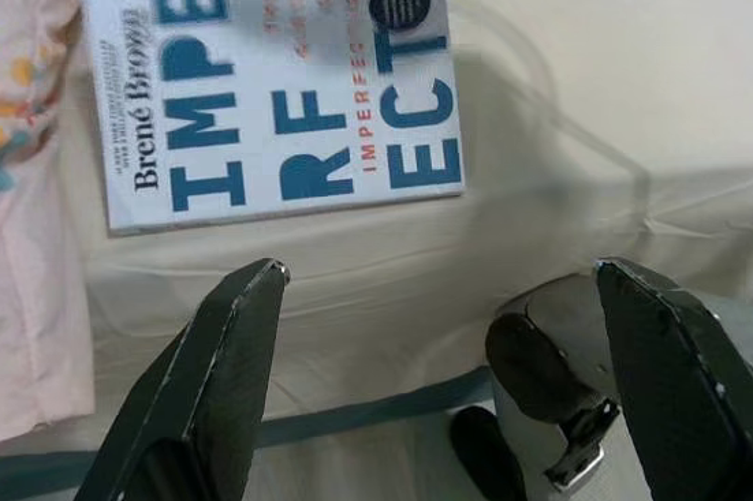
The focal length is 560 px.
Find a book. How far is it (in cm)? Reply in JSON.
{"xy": [276, 88], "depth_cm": 33.5}
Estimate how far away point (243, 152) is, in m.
0.327
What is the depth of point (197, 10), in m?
0.336
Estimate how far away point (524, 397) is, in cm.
40.5
